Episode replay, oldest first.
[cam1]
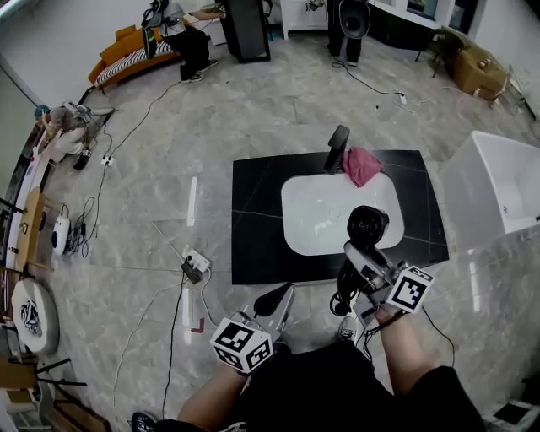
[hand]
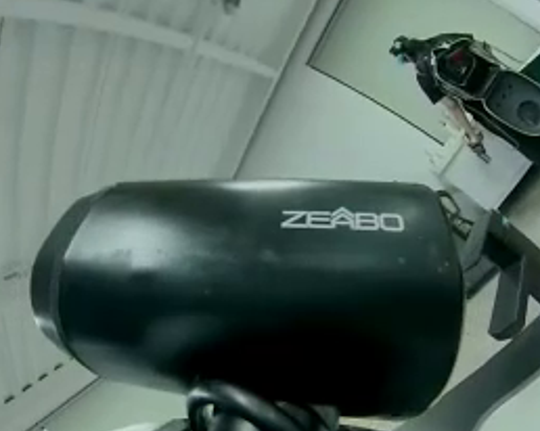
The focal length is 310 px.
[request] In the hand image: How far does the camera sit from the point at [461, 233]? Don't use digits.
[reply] two hundred thirteen centimetres
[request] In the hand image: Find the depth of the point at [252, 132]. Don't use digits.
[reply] three hundred sixty-nine centimetres
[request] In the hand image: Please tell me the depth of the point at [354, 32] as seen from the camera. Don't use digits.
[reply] three hundred twenty-three centimetres
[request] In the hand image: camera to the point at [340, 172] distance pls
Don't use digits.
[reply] three hundred fifty-three centimetres
